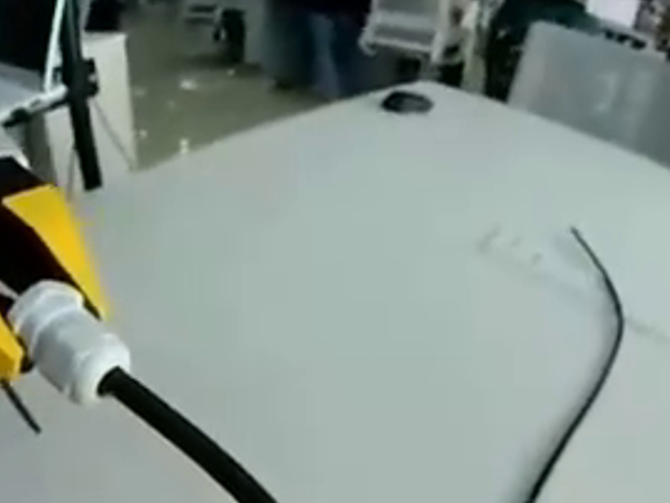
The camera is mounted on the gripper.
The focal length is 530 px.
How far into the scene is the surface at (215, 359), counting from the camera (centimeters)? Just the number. 40.3
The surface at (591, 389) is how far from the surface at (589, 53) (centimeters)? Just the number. 87.9
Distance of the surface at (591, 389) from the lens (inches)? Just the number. 15.6
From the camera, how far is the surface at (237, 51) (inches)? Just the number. 165.5
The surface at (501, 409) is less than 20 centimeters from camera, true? no
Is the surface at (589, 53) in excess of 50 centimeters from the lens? yes
